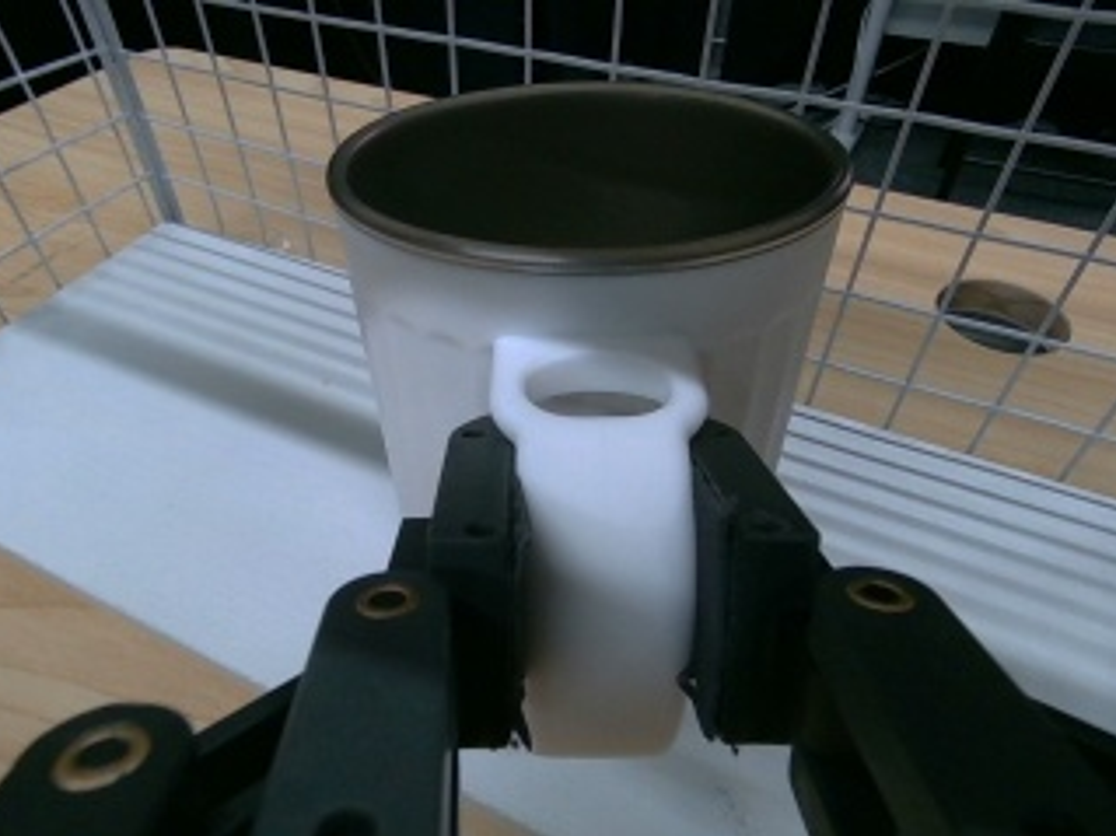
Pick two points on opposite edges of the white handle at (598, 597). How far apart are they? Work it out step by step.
Actual size ≈ 4.7 cm
Opposite edges: (598, 344), (598, 753)
Apparent size = 753 − 344 = 409 px
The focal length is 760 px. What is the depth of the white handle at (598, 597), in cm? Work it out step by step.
Depth = focal length × actual size / apparent size = 760 × 4.7 / 409 = 8.7 cm
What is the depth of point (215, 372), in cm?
26.3
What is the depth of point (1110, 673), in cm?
18.2
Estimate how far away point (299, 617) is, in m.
0.196
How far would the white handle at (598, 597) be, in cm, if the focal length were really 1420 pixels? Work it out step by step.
Depth = focal length × actual size / apparent size = 1420 × 4.7 / 409 = 16.3 cm
